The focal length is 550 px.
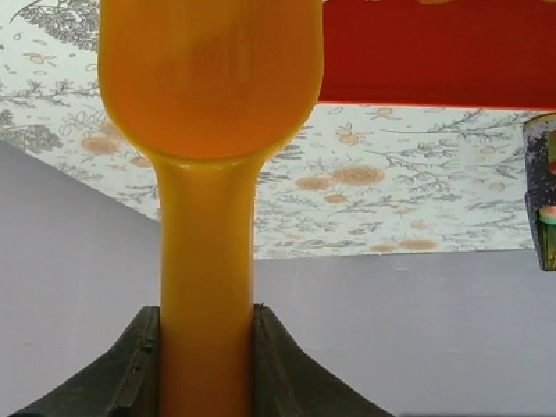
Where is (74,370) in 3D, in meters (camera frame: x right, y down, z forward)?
(-0.210, 0.167, 0.535)

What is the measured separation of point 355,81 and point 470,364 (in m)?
0.510

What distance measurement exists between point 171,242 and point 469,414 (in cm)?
59.2

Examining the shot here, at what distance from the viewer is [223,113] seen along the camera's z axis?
4.32 inches

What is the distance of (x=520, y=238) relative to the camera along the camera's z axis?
1.867 ft

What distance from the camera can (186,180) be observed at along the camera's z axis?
4.47 inches

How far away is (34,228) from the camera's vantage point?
0.492 meters

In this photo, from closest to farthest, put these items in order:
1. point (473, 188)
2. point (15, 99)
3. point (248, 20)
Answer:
point (248, 20)
point (15, 99)
point (473, 188)

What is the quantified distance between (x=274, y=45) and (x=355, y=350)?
2.036 ft

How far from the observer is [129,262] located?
2.046 feet

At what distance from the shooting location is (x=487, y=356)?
0.629 metres

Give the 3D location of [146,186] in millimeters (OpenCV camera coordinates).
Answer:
(-122, -20, 498)

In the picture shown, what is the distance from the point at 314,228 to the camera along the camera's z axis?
58.4 centimetres

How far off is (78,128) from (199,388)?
32.1cm

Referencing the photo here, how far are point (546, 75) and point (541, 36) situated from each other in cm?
1.7

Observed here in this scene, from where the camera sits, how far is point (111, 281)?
0.594 meters

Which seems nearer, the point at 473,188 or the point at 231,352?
the point at 231,352

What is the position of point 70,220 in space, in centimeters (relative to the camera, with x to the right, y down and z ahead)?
(-21.2, 1.2, 53.7)

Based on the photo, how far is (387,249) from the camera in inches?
25.20

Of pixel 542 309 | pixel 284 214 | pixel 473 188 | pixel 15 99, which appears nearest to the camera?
pixel 15 99

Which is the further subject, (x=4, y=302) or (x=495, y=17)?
(x=4, y=302)

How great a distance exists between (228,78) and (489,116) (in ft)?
0.902

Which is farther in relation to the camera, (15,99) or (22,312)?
(22,312)
